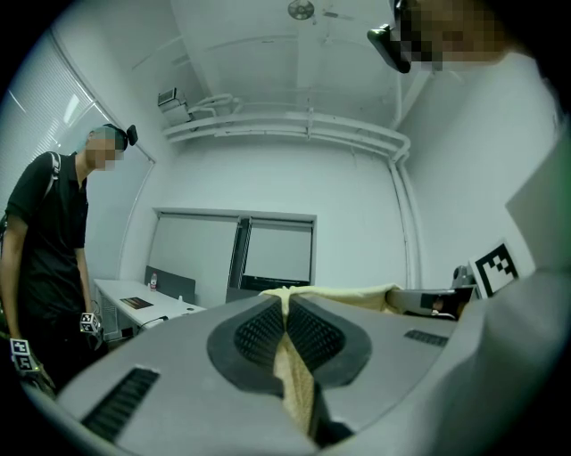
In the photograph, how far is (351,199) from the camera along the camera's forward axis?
1398 millimetres

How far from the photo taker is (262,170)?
152.6cm

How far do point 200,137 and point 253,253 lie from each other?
2.151 meters

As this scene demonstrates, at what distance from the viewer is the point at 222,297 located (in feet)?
4.015

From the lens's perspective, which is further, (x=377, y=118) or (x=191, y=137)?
(x=377, y=118)

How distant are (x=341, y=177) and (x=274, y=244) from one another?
1.111 meters

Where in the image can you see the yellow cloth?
(294,379)

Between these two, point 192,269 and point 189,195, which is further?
point 189,195

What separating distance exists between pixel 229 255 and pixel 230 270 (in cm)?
16.1

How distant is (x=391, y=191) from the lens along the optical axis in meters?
1.440

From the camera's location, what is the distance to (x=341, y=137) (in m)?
1.487

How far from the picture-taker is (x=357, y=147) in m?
1.669

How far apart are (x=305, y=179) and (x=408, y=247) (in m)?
1.401

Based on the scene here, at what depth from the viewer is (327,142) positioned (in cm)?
169.3

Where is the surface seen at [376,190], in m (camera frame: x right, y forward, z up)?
(1.127, 1.440, 0.453)

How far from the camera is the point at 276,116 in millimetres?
1257

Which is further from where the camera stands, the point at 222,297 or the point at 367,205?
the point at 367,205

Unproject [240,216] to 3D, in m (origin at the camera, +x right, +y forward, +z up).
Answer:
(-0.513, 1.495, 0.114)
